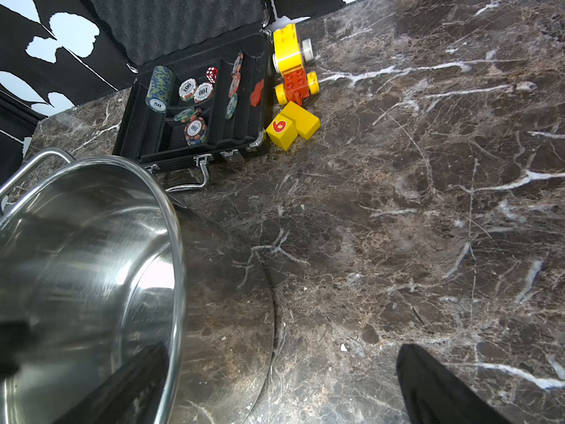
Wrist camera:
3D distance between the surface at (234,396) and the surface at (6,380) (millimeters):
237
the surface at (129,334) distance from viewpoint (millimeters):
325
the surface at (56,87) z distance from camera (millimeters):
571
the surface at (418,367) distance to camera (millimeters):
79
